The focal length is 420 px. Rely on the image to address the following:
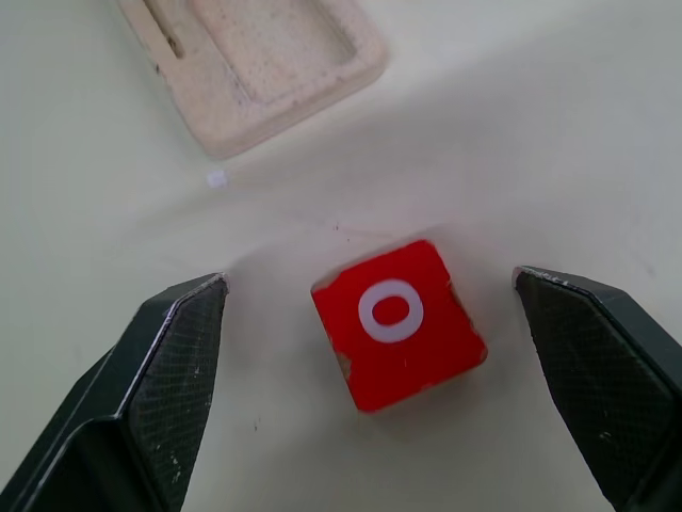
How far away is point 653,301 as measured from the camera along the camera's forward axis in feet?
0.331

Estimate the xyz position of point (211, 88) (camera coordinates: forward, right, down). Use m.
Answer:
(0.118, -0.036, -0.048)

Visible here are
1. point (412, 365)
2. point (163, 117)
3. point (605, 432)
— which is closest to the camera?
point (605, 432)

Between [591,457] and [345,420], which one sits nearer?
[591,457]

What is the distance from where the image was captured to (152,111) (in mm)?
122

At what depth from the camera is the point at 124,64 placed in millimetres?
126

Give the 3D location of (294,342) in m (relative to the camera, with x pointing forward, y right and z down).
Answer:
(0.103, -0.010, 0.021)

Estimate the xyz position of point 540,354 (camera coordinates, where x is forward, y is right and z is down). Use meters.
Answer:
(0.087, 0.043, 0.021)

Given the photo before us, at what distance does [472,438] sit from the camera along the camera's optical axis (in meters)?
0.090

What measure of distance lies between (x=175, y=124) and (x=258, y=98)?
0.085 feet

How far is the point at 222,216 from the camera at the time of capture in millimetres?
113

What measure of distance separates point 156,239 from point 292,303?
0.136ft

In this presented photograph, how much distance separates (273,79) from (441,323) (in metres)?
0.081

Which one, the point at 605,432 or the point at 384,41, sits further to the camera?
the point at 384,41

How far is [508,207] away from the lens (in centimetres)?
10.9

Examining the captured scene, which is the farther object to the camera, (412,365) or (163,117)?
(163,117)

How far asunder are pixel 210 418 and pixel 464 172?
0.089 meters

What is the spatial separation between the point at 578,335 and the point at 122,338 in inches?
3.08

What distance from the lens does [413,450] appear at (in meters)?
0.092

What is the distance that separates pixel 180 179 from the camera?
0.382 ft

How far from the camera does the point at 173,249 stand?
11.2 cm

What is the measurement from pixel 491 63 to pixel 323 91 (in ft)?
0.164

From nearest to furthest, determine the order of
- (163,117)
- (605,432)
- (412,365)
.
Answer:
(605,432) < (412,365) < (163,117)
